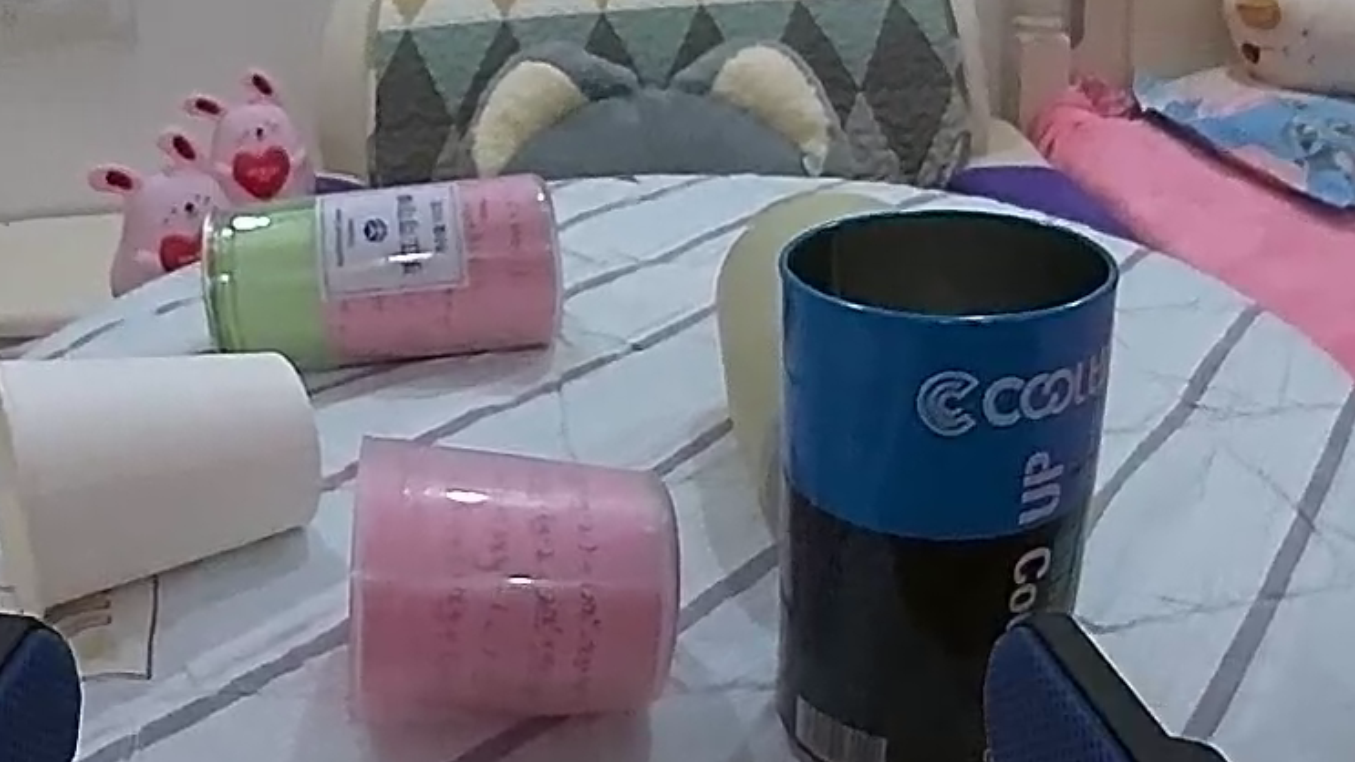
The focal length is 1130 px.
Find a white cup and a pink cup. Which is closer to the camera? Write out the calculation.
White cup: at (148, 465), depth ~ 27.9 cm
Pink cup: at (513, 587), depth ~ 22.2 cm
Comparison: 22.2 < 27.9
Answer: pink cup
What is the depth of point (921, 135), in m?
1.153
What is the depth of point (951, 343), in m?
0.177
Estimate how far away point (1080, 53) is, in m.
1.277
